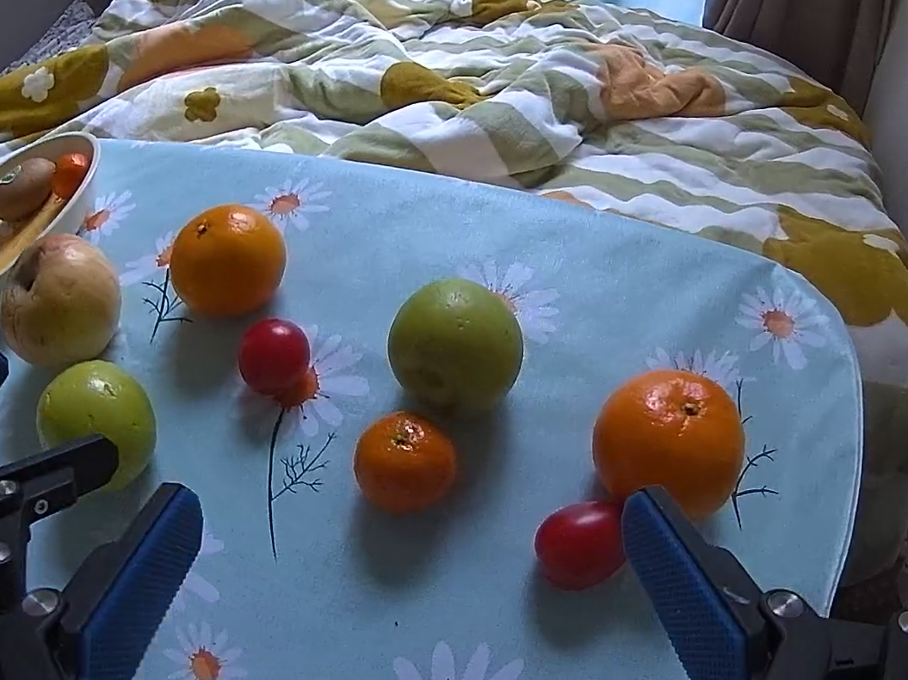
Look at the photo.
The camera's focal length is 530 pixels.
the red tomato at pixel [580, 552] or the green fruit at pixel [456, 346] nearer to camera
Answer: The red tomato.
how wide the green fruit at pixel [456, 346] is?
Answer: My estimate is 0.050 m.
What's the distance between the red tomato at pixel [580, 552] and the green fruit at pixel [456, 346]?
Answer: ~0.082 m
